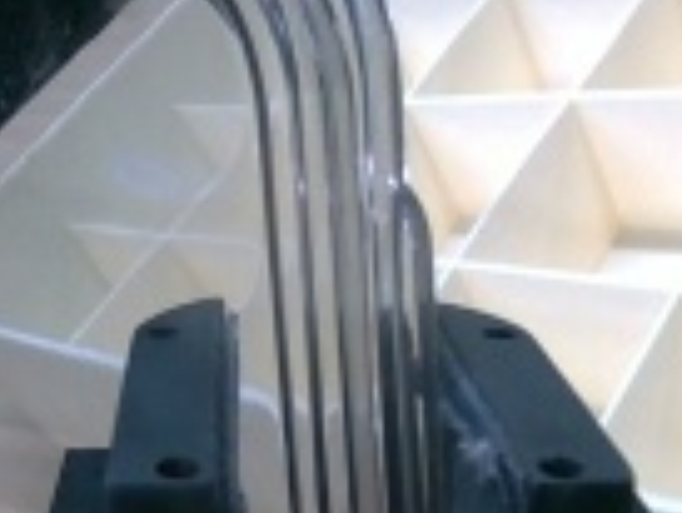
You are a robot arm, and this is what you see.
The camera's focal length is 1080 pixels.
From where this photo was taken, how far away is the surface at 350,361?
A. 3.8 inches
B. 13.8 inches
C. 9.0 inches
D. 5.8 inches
A

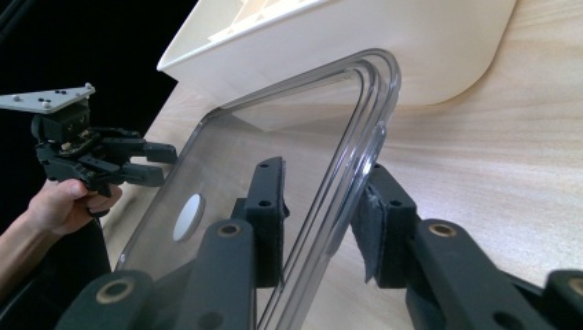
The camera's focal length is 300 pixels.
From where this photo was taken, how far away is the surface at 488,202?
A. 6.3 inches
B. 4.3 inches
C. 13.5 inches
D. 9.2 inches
B

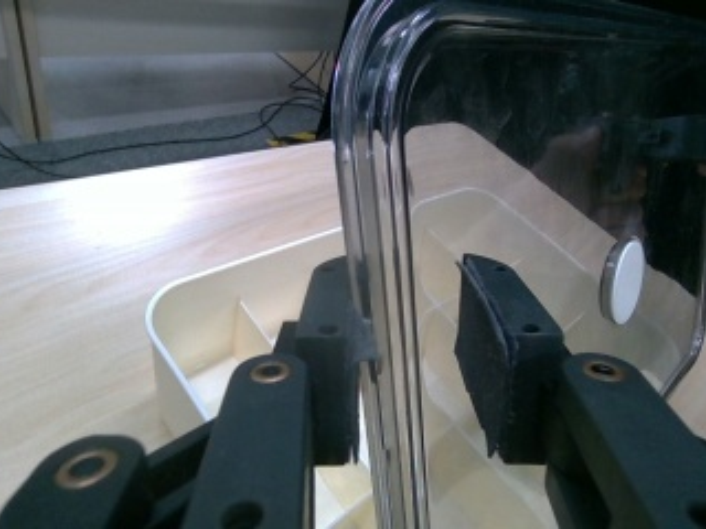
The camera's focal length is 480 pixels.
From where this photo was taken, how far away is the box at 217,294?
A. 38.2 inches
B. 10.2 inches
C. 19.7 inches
B

